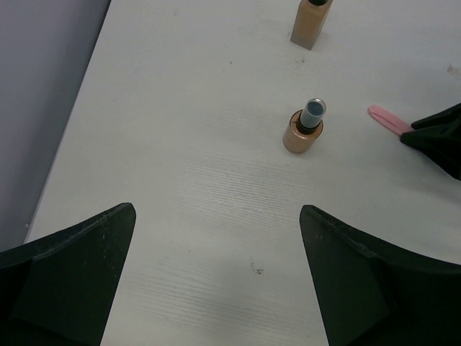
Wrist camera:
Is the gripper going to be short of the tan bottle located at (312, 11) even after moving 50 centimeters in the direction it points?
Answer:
No
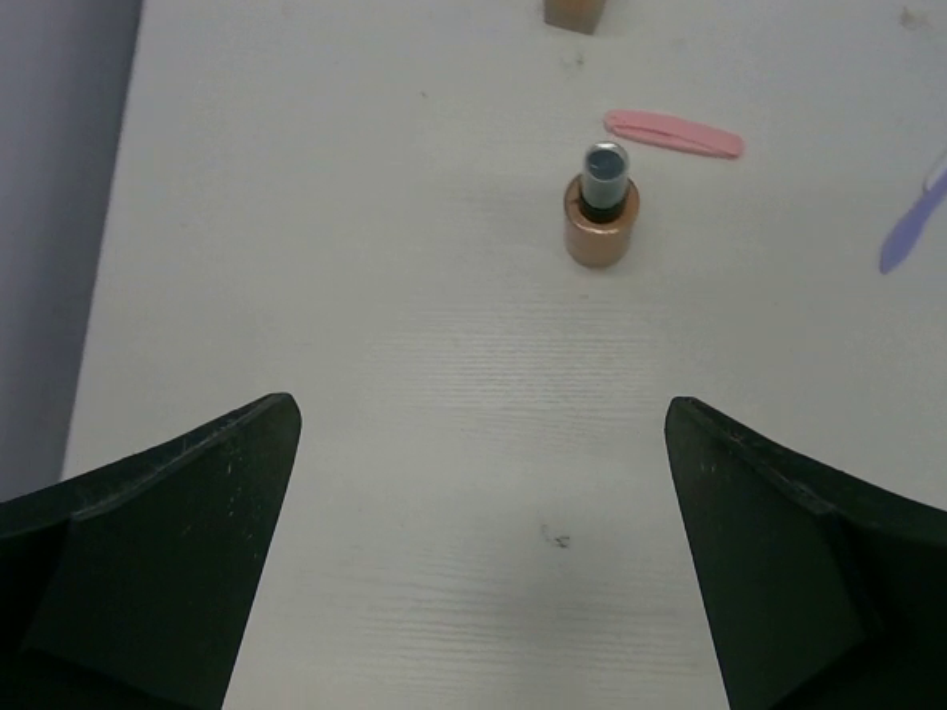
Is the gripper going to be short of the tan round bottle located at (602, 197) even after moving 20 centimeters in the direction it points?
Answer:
No
